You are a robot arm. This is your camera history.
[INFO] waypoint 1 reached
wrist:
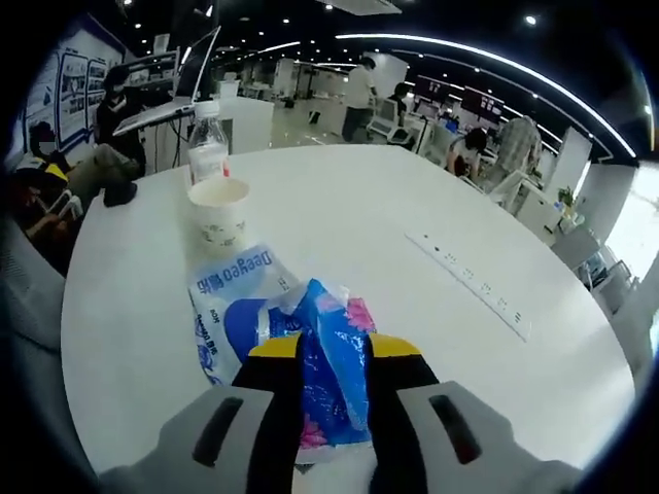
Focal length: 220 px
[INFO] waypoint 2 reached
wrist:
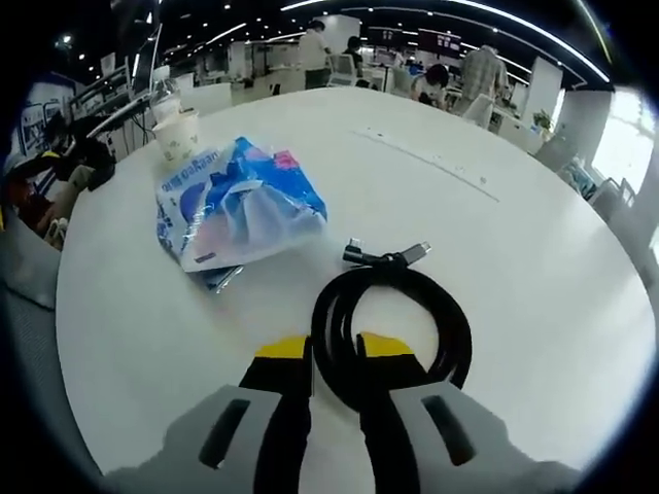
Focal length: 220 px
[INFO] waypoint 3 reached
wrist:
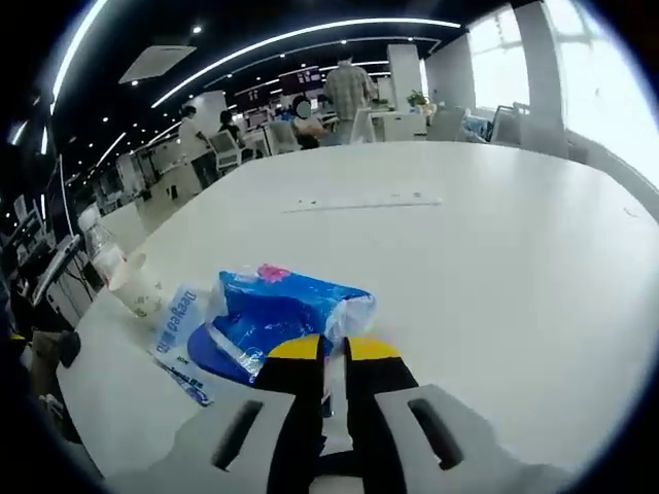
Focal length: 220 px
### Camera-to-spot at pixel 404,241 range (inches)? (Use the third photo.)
10.9

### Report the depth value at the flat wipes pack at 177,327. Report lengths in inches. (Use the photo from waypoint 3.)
7.4

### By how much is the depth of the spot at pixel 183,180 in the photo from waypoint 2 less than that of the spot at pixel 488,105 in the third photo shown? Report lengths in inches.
90.3

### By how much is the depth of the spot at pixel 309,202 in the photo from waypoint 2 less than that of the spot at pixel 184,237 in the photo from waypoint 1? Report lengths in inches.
4.1

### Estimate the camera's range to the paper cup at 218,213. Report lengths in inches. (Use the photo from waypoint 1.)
8.0

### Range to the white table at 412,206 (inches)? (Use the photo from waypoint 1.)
17.7

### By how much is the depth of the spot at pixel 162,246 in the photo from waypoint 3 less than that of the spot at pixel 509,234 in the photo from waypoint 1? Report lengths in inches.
3.2

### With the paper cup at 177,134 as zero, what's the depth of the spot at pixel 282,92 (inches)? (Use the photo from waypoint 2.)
149.7

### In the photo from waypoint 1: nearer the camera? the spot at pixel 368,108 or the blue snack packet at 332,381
blue snack packet at 332,381

